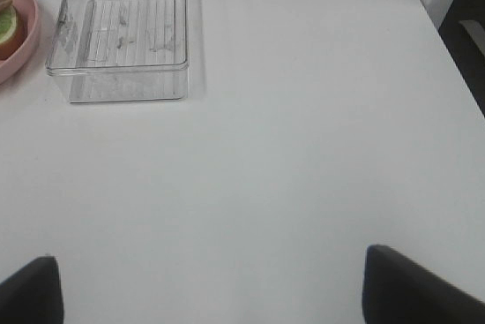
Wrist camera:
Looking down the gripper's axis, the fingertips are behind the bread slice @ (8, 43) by 39.0 cm.
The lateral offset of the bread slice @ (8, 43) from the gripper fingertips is 20.3 cm left.
